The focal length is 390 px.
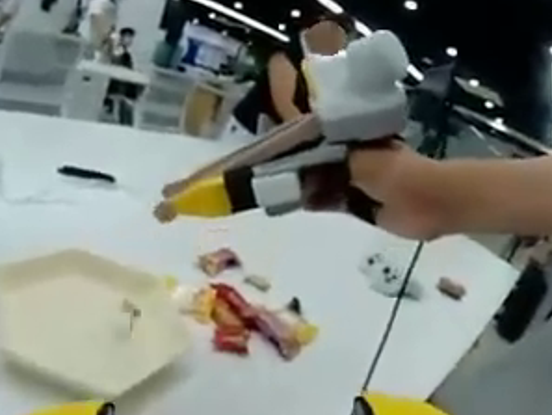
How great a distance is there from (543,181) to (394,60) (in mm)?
141

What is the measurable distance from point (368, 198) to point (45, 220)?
460 millimetres

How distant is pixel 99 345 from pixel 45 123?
862 millimetres

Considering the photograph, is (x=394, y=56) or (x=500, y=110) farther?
(x=500, y=110)

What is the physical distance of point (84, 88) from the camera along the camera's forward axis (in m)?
2.600

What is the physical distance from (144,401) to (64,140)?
0.791m

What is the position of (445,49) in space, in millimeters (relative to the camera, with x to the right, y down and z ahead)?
(2473, -2242, 4979)

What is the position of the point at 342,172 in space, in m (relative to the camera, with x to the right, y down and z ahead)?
(0.047, -0.025, 0.275)

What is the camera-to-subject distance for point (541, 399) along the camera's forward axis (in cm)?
29.0

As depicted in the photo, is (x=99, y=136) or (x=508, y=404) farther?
(x=99, y=136)

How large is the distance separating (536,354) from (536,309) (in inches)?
118.18

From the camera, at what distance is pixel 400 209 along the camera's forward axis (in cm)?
28.0

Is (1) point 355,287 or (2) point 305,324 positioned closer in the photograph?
(2) point 305,324

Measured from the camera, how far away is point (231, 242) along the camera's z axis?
0.702 metres

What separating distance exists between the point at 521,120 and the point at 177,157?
18.108 feet

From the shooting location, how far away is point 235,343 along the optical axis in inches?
16.66

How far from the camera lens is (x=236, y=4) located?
533.8 cm

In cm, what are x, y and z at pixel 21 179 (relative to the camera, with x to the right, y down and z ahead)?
(-44.7, -5.3, 59.2)

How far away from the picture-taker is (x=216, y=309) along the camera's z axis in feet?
1.545

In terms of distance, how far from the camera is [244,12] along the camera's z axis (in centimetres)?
534.5

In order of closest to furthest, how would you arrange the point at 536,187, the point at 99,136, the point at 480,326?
the point at 536,187 < the point at 480,326 < the point at 99,136

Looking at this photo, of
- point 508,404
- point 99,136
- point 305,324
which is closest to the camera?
point 508,404

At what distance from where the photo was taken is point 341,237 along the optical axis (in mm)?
987
